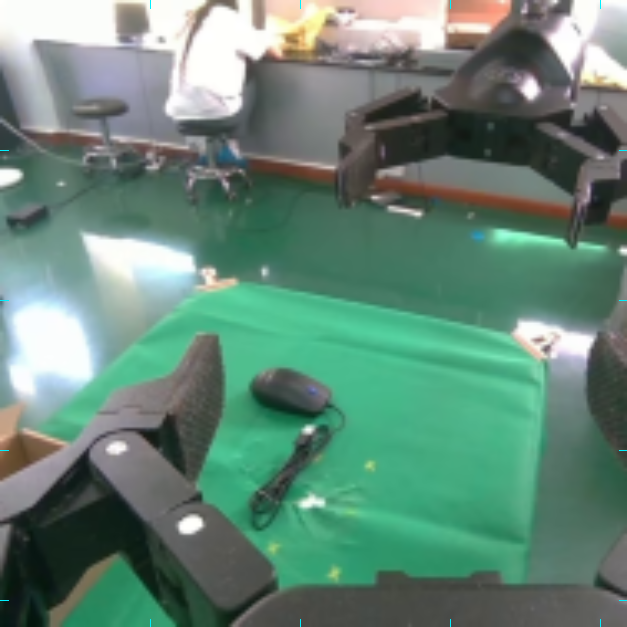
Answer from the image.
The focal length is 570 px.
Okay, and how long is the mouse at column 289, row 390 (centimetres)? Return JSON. {"result_cm": 10.8}
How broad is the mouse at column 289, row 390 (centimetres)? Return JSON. {"result_cm": 5.6}
